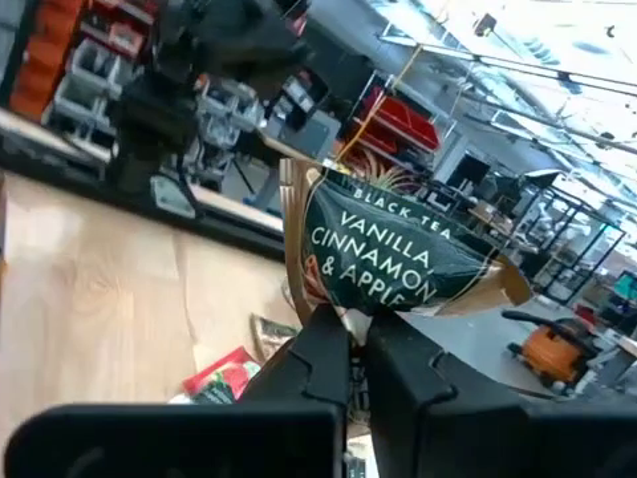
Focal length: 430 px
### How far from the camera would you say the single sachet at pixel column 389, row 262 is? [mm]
That's 96 millimeters.

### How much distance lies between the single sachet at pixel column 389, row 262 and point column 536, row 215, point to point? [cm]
Just about 571 centimeters.

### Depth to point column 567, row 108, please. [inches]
Estimated at 199 inches.

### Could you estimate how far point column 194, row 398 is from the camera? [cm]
Roughly 29 centimeters from the viewpoint.

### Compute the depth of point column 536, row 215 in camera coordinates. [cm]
518 centimeters, roughly.

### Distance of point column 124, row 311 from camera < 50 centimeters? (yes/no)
Yes

